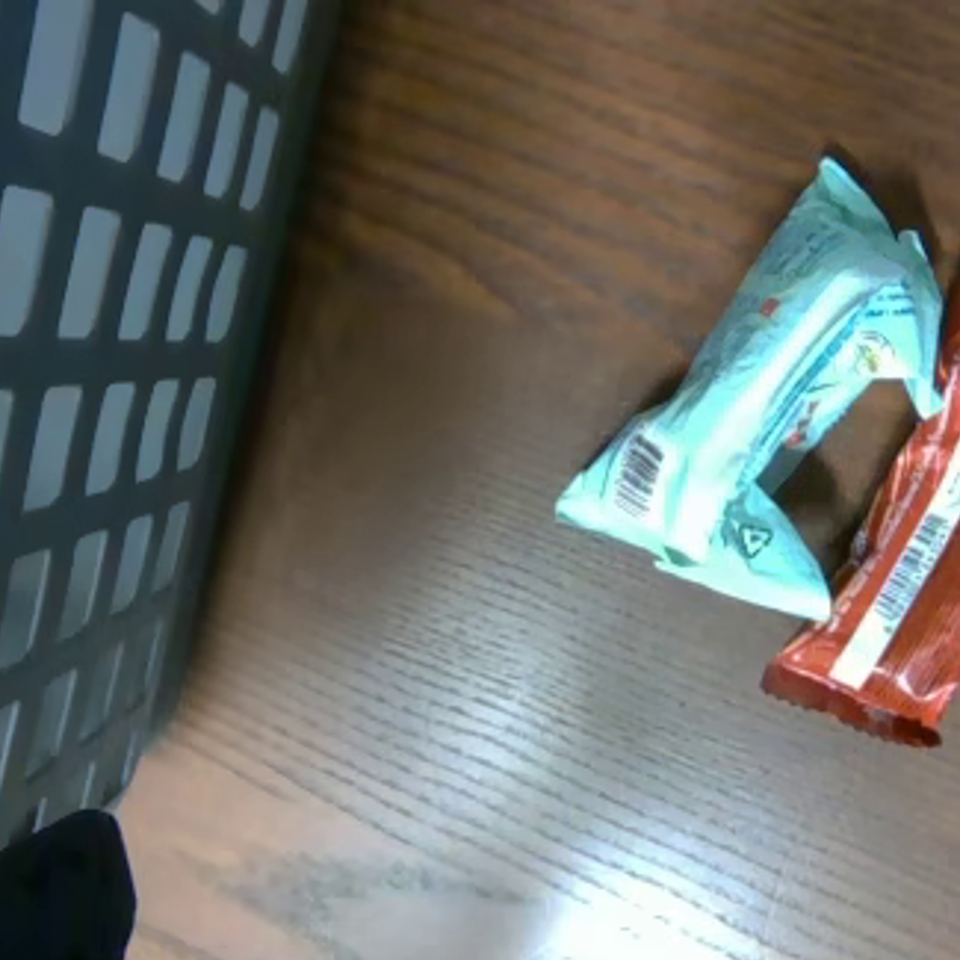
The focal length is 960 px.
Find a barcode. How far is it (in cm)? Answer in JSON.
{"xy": [639, 456], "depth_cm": 26.1}
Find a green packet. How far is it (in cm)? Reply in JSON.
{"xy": [828, 323], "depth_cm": 23.9}
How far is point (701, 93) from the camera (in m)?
0.280
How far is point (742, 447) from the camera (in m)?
0.243
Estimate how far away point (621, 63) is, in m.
0.282
